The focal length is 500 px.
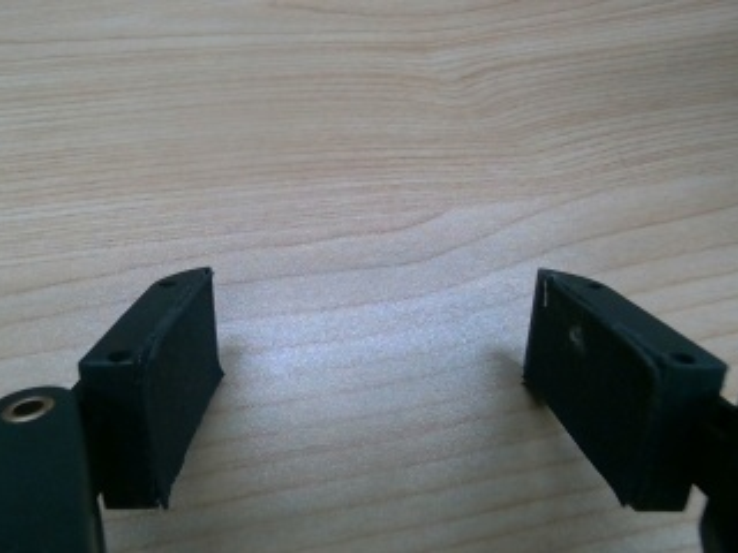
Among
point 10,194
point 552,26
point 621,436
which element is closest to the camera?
point 621,436

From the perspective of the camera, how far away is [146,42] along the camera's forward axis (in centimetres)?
15.4

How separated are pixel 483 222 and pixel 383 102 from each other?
4.8cm

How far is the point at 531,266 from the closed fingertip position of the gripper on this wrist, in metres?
0.04

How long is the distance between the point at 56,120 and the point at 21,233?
0.129 feet

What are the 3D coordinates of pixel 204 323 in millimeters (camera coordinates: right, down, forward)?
(-28, 8, 81)

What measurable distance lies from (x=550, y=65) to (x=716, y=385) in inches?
4.87

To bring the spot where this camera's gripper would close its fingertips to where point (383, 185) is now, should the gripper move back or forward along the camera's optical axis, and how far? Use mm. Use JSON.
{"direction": "forward", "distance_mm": 18}

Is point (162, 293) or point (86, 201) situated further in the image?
point (86, 201)

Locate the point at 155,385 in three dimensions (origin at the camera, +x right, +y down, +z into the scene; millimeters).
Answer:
(-28, 14, 63)

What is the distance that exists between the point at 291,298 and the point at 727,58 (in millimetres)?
160

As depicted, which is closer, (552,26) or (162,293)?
(162,293)

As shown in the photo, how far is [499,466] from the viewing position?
0.327ft

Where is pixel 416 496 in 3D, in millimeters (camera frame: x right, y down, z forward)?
(9, 42, 95)

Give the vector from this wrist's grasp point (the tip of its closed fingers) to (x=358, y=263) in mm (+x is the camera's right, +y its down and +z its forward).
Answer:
(-2, -11, 6)

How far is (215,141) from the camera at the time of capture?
0.14 metres

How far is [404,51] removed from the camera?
0.16m

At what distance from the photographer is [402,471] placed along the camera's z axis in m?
0.10

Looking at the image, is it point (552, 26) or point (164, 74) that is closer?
point (164, 74)

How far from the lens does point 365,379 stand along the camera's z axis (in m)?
0.11

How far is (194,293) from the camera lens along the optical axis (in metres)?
0.08

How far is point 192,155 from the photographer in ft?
0.43

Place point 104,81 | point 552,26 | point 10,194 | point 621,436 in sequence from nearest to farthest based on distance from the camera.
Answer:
point 621,436
point 10,194
point 104,81
point 552,26

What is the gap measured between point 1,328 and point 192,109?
0.253 feet

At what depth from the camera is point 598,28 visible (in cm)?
17.2

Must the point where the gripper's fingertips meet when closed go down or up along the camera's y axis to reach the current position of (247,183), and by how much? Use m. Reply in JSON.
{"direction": "up", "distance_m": 0.032}
